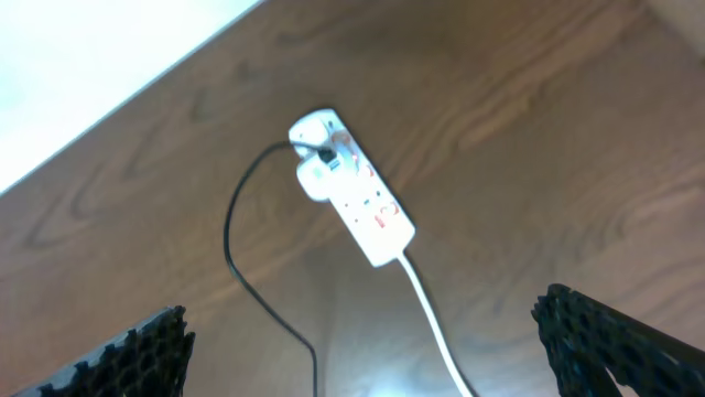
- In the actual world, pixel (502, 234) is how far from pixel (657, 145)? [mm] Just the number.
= 199
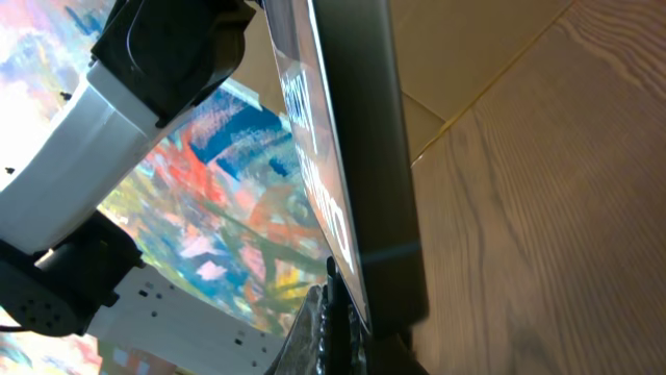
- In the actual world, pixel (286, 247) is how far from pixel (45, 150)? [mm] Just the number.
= 968
